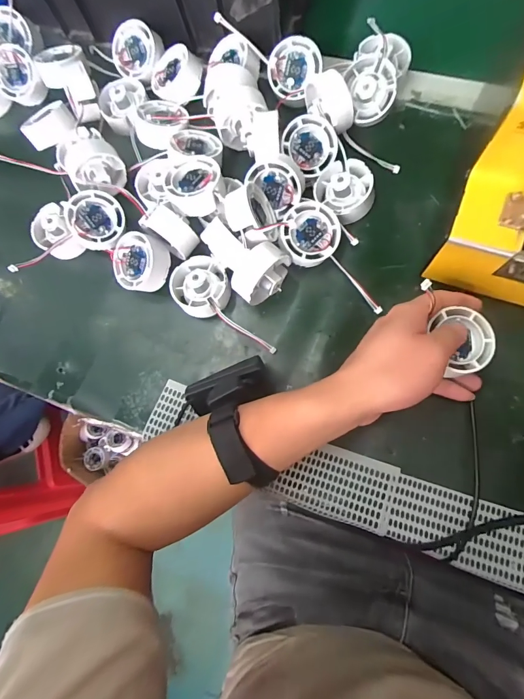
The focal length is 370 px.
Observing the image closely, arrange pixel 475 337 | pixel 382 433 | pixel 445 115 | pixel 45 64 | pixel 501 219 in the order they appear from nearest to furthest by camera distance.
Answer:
pixel 501 219, pixel 475 337, pixel 382 433, pixel 445 115, pixel 45 64

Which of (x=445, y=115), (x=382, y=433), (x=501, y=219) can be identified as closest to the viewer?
(x=501, y=219)

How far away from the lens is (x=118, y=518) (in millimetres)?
284

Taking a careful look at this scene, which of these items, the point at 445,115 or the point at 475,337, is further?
the point at 445,115

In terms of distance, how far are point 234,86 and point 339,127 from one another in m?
0.110

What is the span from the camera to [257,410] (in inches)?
10.78

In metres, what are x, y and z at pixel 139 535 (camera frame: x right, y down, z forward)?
(-0.096, 0.145, 0.288)

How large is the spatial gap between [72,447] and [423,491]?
2.880 ft

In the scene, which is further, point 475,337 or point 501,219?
point 475,337

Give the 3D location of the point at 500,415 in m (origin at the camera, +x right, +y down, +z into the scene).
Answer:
(0.204, 0.056, 0.316)

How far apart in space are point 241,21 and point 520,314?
1.280 feet

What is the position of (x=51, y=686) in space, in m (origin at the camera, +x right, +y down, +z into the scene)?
(-0.111, 0.179, 0.196)

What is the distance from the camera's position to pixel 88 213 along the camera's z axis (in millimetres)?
372

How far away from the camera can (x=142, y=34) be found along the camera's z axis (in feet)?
1.293

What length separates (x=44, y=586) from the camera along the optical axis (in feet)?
0.866

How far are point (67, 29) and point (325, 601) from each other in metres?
0.760

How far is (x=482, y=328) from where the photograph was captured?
11.61 inches

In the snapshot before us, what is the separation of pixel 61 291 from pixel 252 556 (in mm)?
426

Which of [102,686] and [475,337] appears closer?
[102,686]

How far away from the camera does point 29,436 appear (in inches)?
37.87

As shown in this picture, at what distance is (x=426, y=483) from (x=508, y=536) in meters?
0.074

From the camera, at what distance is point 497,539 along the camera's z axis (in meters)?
0.296

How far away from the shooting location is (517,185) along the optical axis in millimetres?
262
